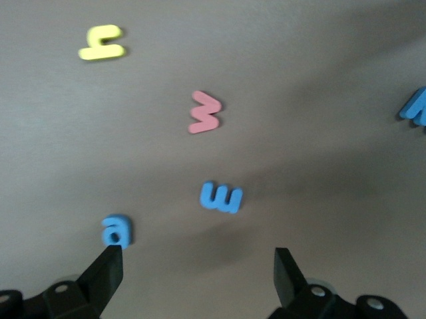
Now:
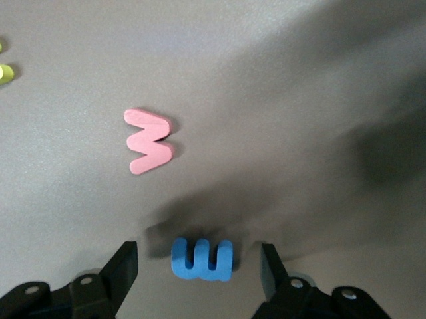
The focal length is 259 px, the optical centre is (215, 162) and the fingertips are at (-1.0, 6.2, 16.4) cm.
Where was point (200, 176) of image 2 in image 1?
[231, 142]
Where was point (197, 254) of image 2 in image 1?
[219, 192]
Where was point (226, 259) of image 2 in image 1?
[237, 198]
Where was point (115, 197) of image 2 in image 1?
[173, 146]
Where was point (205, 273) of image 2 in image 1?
[221, 206]
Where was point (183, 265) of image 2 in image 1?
[208, 198]
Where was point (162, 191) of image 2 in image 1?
[205, 147]
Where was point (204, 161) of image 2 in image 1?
[235, 132]
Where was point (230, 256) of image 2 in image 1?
[240, 197]
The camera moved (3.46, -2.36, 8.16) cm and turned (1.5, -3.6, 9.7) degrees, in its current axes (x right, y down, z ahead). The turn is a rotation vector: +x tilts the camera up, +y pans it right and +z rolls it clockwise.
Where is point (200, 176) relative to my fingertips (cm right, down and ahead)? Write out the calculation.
In image 1: (231, 142)
Lens distortion: small
Without the rotation = (231, 142) rotated by (-1.5, 3.6, -9.7) degrees = (244, 145)
Shift in x = 244 − 200 = 44 px
Pixels from centre = 244 − 215 = 29 px
Depth = (focal length × move right − pixels from centre × move ahead) ÷ shift = (259 × 3.46 − 29 × 8.16) ÷ 44 = (896.14 − 236.64) ÷ 44 = 659.5 ÷ 44 = 15.0 cm
Right of the camera = (x − centre x) × depth ÷ focal length = (200 − 215) × 15.0 ÷ 259 = -0.9 cm
Down from the camera = (y − centre y) × depth ÷ focal length = (176 − 162) × 15.0 ÷ 259 = 0.8 cm
Offset = (right, down, depth) − fingertips = (-0.9, 0.8, 15.0) − (-1.0, 6.2, 16.4) = (0.1, -5.4, -1.4) cm
Between the fingers? no
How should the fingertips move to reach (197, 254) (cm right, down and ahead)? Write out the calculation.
In image 1: (219, 192)
Lens distortion: small
Without the rotation = (219, 192) rotated by (-1.5, 3.6, -9.7) degrees = (241, 196)
Shift in y = 196 − 254 = -58 px
Pixels from centre = 196 − 162 = 34 px
Depth = (focal length × move down − pixels from centre × move ahead) ÷ shift = (259 × (-2.36) − 34 × 8.16) ÷ (-58) = (-611.24 − 277.44) ÷ (-58) = -888.68 ÷ (-58) = 15.3 cm
Right of the camera = (x − centre x) × depth ÷ focal length = (197 − 215) × 15.3 ÷ 259 = -1.1 cm
Down from the camera = (y − centre y) × depth ÷ focal length = (254 − 162) × 15.3 ÷ 259 = 5.4 cm
Offset = (right, down, depth) − fingertips = (-1.1, 5.4, 15.3) − (-1.0, 6.2, 16.4) = (-0.1, -0.8, -1.1) cm
Between the fingers? yes
